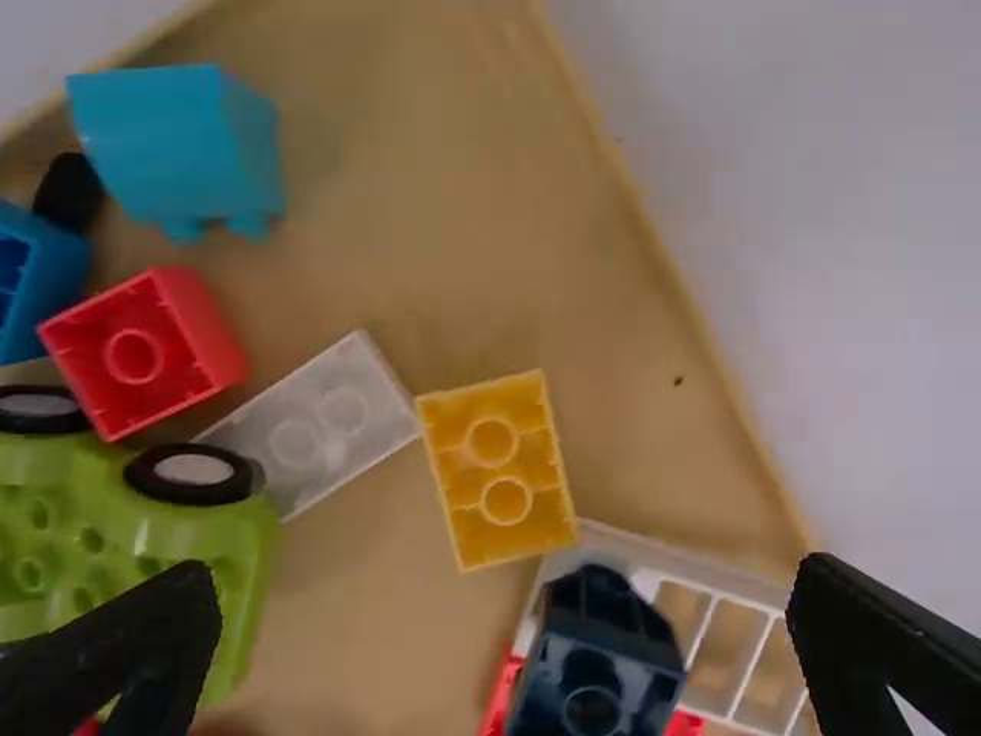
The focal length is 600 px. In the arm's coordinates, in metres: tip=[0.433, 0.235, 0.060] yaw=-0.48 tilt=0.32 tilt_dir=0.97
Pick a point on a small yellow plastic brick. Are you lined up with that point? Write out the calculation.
Small yellow plastic brick: pixel (498, 469)
Going straight down, the gripper lands at: (497, 482)
Error right in the picture: about 0.000 m
Error up in the picture: about 0.003 m
Picture right, in the arm's axes = (cos(yaw), sin(yaw)) = (cos(-0.48), sin(-0.48)) = (0.887, -0.462)
Picture up, in the arm's axes = (-sin(yaw), cos(yaw)) = (0.462, 0.887)
Move = error right * picture right + error up * picture up = 0.000 * (0.887, -0.462) + 0.003 * (0.462, 0.887) = (0.001, 0.003) m
Target = tip + move = (0.433, 0.235) + (0.001, 0.003) = (0.434, 0.238) m
Length of the move = sqrt(0.001^2 + 0.003^2) = 0.003 m
Lined up (within 0.02 m)? 0.003 < 0.02, so yes
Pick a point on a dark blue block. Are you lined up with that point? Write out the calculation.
Dark blue block: pixel (595, 666)
Going straight down, the gripper lands at: (497, 482)
Error right in the picture: about 0.020 m
Error up in the picture: about -0.034 m
Picture right, in the arm's axes = (cos(yaw), sin(yaw)) = (cos(-0.48), sin(-0.48)) = (0.887, -0.462)
Picture up, in the arm's axes = (-sin(yaw), cos(yaw)) = (0.462, 0.887)
Move = error right * picture right + error up * picture up = 0.020 * (0.887, -0.462) + (-0.034) * (0.462, 0.887) = (0.002, -0.039) m
Target = tip + move = (0.433, 0.235) + (0.002, -0.039) = (0.435, 0.196) m
Length of the move = sqrt(0.002^2 + (-0.039)^2) = 0.039 m
Lined up (within 0.02 m)? 0.039 >= 0.02, so no
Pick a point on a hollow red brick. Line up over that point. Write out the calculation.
Hollow red brick: pixel (146, 353)
Going straight down, the gripper lands at: (497, 482)
Error right in the picture: about -0.088 m
Error up in the picture: about 0.032 m
Picture right, in the arm's axes = (cos(yaw), sin(yaw)) = (cos(-0.48), sin(-0.48)) = (0.887, -0.462)
Picture up, in the arm's axes = (-sin(yaw), cos(yaw)) = (0.462, 0.887)
Move = error right * picture right + error up * picture up = -0.088 * (0.887, -0.462) + 0.032 * (0.462, 0.887) = (-0.063, 0.069) m
Target = tip + move = (0.433, 0.235) + (-0.063, 0.069) = (0.370, 0.304) m
Length of the move = sqrt((-0.063)^2 + 0.069^2) = 0.093 m
Already lined up (within 0.02 m)? 0.093 >= 0.02, so no
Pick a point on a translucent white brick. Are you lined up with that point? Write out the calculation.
Translucent white brick: pixel (318, 420)
Going straight down, the gripper lands at: (497, 482)
Error right in the picture: about -0.048 m
Error up in the picture: about 0.014 m
Picture right, in the arm's axes = (cos(yaw), sin(yaw)) = (cos(-0.48), sin(-0.48)) = (0.887, -0.462)
Picture up, in the arm's axes = (-sin(yaw), cos(yaw)) = (0.462, 0.887)
Move = error right * picture right + error up * picture up = -0.048 * (0.887, -0.462) + 0.014 * (0.462, 0.887) = (-0.036, 0.035) m
Target = tip + move = (0.433, 0.235) + (-0.036, 0.035) = (0.397, 0.270) m
Length of the move = sqrt((-0.036)^2 + 0.035^2) = 0.050 m
Lined up (within 0.02 m)? 0.050 >= 0.02, so no
